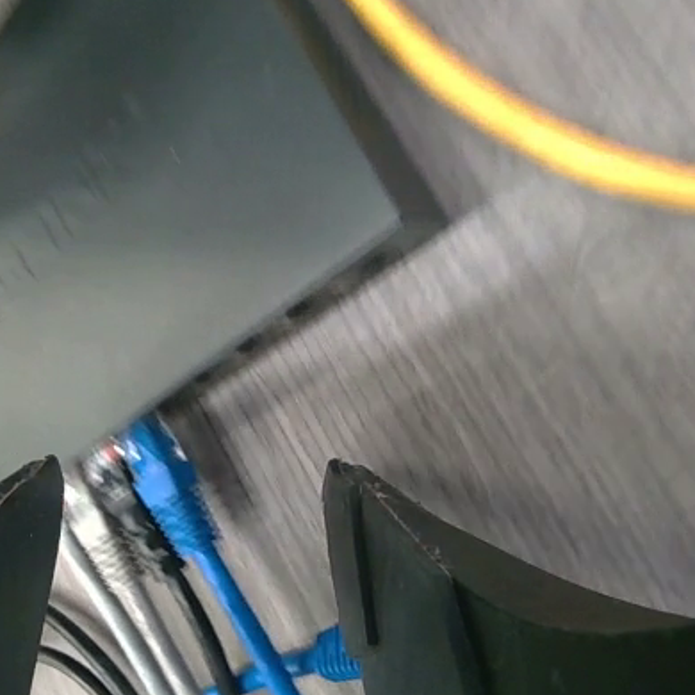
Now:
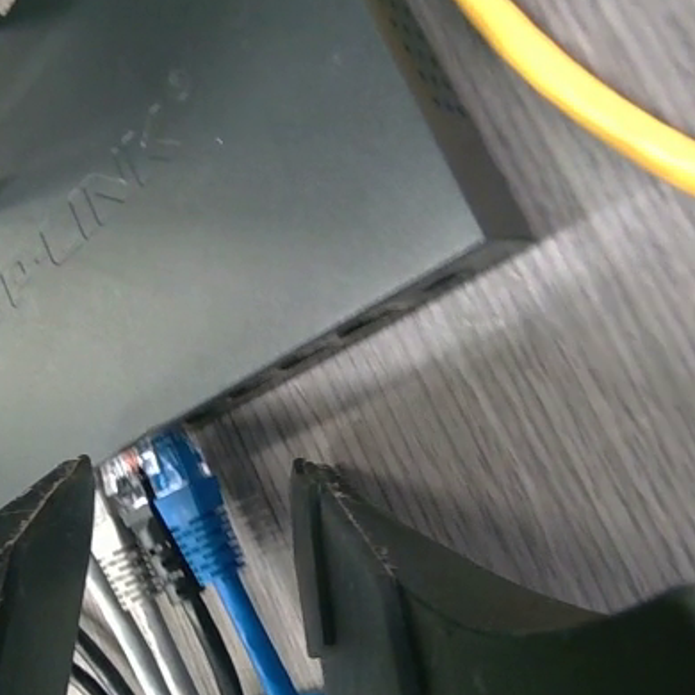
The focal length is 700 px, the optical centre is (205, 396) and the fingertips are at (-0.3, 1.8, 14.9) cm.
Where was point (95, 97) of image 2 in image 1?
[61, 121]
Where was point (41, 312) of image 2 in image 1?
[22, 322]
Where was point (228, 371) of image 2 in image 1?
[191, 357]
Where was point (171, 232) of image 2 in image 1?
[136, 237]
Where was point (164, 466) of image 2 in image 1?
[143, 453]
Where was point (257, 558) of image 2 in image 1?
[233, 534]
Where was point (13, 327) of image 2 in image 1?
out of view
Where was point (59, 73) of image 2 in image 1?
[29, 102]
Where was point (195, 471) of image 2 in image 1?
[171, 455]
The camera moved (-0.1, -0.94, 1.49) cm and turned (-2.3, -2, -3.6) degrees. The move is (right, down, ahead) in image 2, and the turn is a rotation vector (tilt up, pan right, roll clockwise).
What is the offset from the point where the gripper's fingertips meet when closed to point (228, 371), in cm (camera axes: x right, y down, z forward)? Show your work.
Same point in image 1: (191, 357)
Lens distortion: small
With the camera's turn undone = (191, 357) rotated by (2.3, 2, 3.6) degrees = (219, 329)
Disparity in y = 329 - 371 = -42 px
Pixels from centre = 329 - 396 = -67 px
Depth = (focal length * move down - pixels from centre * move ahead) / disparity = (700 * (-0.94) - (-67) * 1.49) / (-42) = (-658 - (-99.83)) / (-42) = -558.17 / (-42) = 13.3 cm
Right of the camera = (x - centre x) * depth / focal length = (228 - 205) * 13.3 / 700 = 0.4 cm
Down from the camera = (y - centre y) * depth / focal length = (371 - 396) * 13.3 / 700 = -0.5 cm
From the fingertips = (right, down, depth) - fingertips = (0.4, -0.5, 13.3) - (-0.3, 1.8, 14.9) = (0.7, -2.3, -1.6) cm
Would the fingertips close on that exact spot? no
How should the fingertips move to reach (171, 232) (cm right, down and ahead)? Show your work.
Same point in image 1: (136, 237)
Lens distortion: small
With the camera's turn undone = (136, 237) rotated by (2.3, 2, 3.6) degrees = (171, 204)
Disparity in y = 204 - 232 = -28 px
Pixels from centre = 204 - 396 = -192 px
Depth = (focal length * move down - pixels from centre * move ahead) / disparity = (700 * (-0.94) - (-192) * 1.49) / (-28) = (-658 - (-286.08)) / (-28) = -371.92 / (-28) = 13.3 cm
Right of the camera = (x - centre x) * depth / focal length = (171 - 205) * 13.3 / 700 = -0.6 cm
Down from the camera = (y - centre y) * depth / focal length = (232 - 396) * 13.3 / 700 = -3.1 cm
From the fingertips = (right, down, depth) - fingertips = (-0.6, -3.1, 13.3) - (-0.3, 1.8, 14.9) = (-0.3, -4.9, -1.6) cm
Would the fingertips close on that exact spot? no
